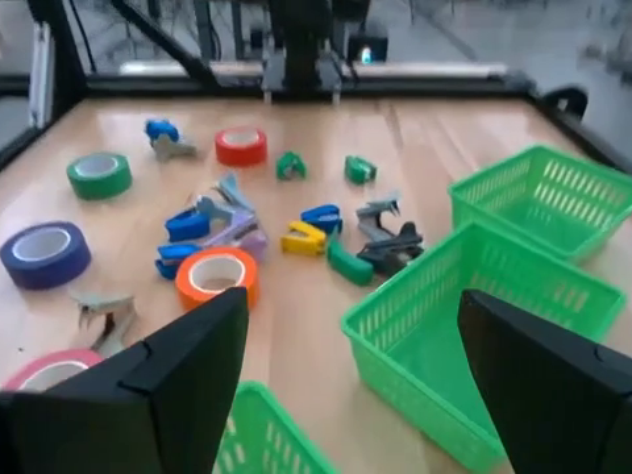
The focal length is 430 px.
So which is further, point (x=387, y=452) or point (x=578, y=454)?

Looks like point (x=387, y=452).

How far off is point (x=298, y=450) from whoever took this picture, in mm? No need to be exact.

The depth is 196 mm.

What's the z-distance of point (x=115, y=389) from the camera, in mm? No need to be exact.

That's 60 mm.

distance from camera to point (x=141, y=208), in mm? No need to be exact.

It's about 435 mm away.

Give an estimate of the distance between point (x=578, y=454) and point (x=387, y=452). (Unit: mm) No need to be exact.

Close to 202 mm.

